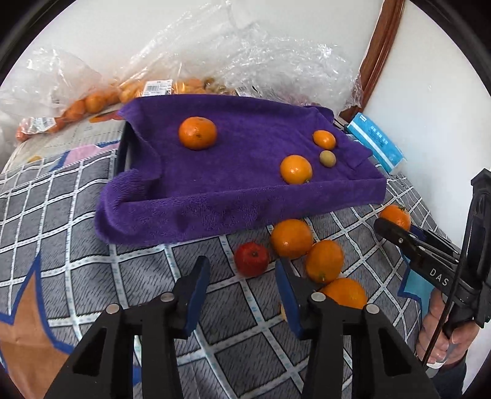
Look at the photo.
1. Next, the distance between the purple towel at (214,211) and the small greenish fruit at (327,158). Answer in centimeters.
18.8 cm.
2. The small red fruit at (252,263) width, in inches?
0.9 in.
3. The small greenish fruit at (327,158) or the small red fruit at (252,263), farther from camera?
The small greenish fruit.
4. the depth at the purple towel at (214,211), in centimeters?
12.1 cm.
